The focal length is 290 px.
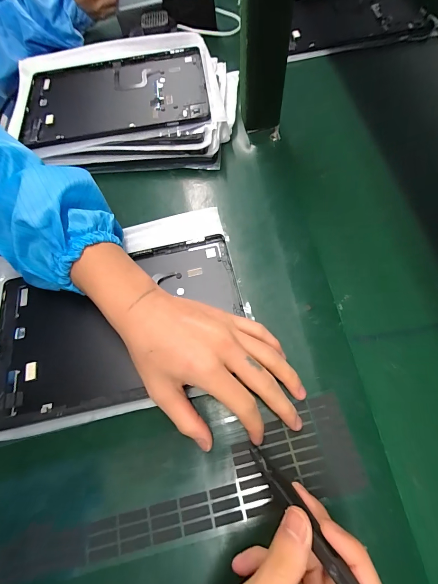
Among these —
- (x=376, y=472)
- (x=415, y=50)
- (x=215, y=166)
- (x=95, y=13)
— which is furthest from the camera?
(x=95, y=13)

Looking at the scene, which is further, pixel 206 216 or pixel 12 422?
pixel 206 216

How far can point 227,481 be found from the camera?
0.773 ft

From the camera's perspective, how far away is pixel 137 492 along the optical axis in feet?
0.778

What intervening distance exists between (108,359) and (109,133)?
0.909 ft

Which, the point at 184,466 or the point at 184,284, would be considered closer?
the point at 184,466

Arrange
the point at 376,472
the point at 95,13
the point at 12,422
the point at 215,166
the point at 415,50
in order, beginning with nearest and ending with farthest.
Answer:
the point at 376,472
the point at 12,422
the point at 215,166
the point at 415,50
the point at 95,13

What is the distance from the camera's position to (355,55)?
0.475 metres

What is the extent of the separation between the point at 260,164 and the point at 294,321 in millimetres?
209

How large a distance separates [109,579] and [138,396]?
127mm

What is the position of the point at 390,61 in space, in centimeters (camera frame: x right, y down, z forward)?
(27.5, -36.9, 47.0)

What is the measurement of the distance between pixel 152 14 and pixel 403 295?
555 millimetres

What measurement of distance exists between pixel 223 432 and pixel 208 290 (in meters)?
0.132

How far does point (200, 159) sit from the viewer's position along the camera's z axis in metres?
0.363

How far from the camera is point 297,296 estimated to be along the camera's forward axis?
29.4 cm

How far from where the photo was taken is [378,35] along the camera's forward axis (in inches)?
18.47

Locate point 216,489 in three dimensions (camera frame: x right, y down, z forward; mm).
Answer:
(-2, 158, 234)

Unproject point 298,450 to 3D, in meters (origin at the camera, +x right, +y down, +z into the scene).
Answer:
(0.065, 0.130, 0.240)

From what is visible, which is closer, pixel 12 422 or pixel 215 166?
pixel 12 422

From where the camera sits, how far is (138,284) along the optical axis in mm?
258

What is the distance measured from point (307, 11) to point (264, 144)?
1.224ft

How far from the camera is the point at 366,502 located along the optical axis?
22.0 cm

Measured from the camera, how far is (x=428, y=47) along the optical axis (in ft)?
1.504
